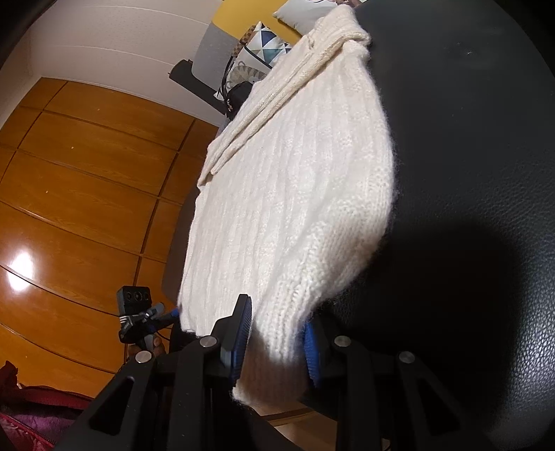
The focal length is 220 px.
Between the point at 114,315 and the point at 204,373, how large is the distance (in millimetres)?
1349

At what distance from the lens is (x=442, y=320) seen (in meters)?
0.06

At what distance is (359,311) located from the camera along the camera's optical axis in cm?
9.8

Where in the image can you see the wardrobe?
[22,274]

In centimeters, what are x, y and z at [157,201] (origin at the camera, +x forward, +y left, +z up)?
(125.2, 77.3, 16.5)

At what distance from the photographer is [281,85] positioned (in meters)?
0.26

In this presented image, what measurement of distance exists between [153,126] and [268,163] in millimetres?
1586

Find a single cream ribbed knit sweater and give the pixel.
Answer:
[289,207]

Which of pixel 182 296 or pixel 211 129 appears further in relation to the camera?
pixel 211 129

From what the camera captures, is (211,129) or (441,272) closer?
(441,272)

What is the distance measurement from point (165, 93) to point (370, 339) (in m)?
1.88

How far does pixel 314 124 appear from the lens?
0.586 ft

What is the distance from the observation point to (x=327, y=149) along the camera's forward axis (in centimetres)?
15.2

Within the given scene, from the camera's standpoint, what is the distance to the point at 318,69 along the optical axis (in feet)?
0.71

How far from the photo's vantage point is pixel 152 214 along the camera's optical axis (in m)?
1.21

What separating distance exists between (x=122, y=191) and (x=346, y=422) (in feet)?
4.93

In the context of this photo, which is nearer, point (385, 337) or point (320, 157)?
point (385, 337)

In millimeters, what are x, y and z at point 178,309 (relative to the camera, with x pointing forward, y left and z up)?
(387, 202, -168)

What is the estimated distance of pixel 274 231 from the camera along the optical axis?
0.17 metres
